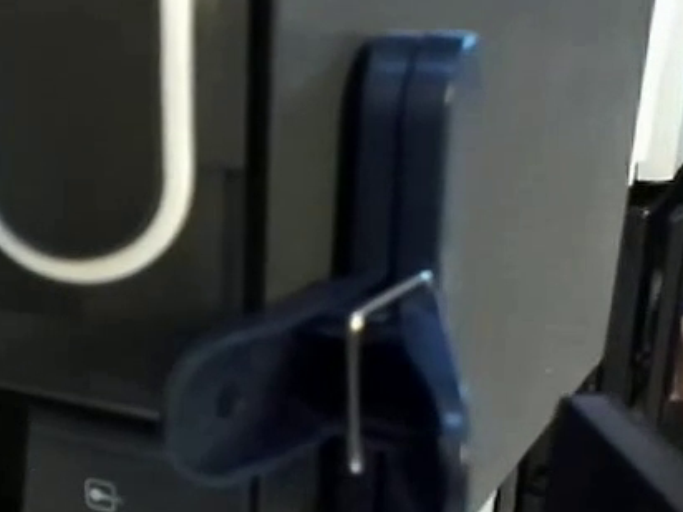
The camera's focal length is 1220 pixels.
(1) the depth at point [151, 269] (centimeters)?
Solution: roughly 16.7 cm
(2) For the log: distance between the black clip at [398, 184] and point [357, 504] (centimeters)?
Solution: roughly 5.0 cm
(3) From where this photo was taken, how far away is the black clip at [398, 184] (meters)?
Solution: roughly 0.172 m
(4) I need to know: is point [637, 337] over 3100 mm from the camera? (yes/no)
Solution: no
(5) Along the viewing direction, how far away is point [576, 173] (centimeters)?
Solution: roughly 29.6 cm
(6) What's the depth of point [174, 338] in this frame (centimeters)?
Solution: roughly 17.0 cm
